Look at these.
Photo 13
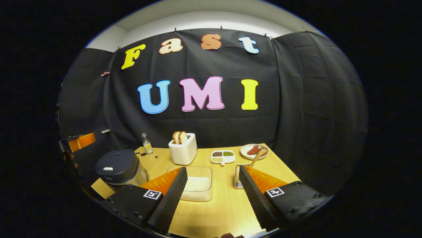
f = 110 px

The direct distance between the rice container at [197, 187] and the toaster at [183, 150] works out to twenty-six centimetres.
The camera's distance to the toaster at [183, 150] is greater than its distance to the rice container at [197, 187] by eighteen centimetres.
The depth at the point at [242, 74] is eighty-four centimetres.
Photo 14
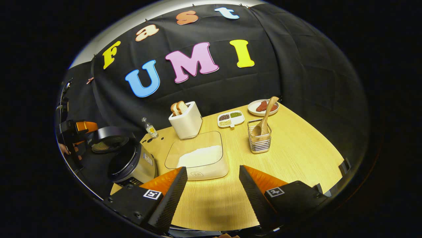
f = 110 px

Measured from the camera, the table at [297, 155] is twenty-six centimetres away.
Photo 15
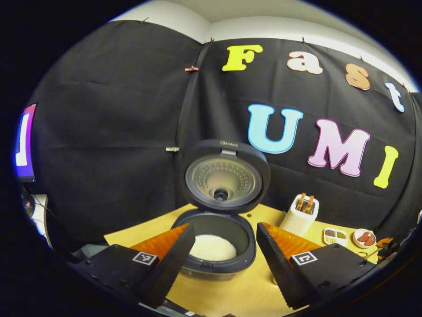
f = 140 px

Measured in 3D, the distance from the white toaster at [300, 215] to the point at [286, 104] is sixty-seven centimetres.
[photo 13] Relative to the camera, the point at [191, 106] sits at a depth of eighty-five centimetres.
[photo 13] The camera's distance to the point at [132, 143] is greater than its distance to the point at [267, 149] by seventeen centimetres.
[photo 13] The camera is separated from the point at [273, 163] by fifty-one centimetres.
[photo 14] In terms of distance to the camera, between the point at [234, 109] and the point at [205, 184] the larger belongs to the point at [234, 109].
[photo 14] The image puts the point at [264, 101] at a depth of sixty-six centimetres.
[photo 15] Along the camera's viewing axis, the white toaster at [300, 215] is forty-one centimetres out.
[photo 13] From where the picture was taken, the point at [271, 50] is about eighty-two centimetres away.
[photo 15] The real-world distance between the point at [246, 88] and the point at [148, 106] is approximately sixty-five centimetres.
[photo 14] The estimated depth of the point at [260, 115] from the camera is fifty-five centimetres.
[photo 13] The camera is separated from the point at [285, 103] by eighty-nine centimetres.
